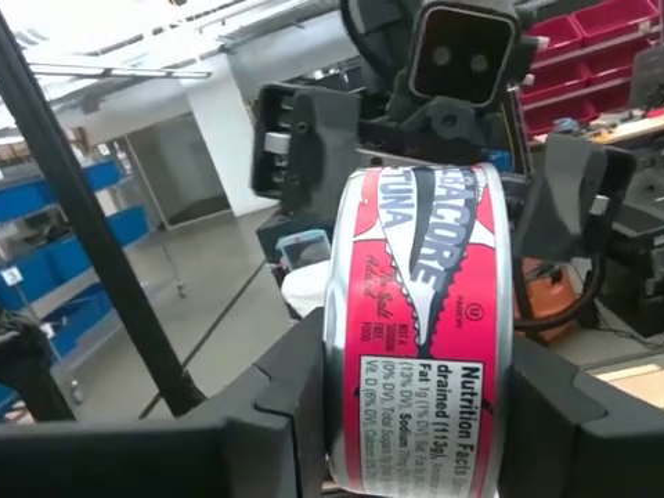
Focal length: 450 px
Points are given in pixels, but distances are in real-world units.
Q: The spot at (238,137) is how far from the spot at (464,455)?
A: About 5.636 metres
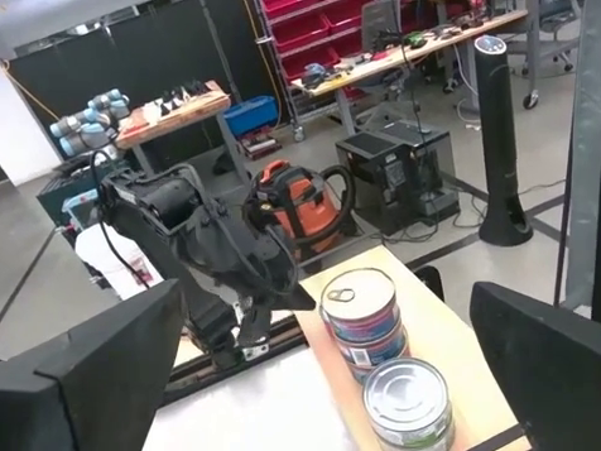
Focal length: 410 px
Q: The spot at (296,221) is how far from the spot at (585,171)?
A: About 1.416 metres
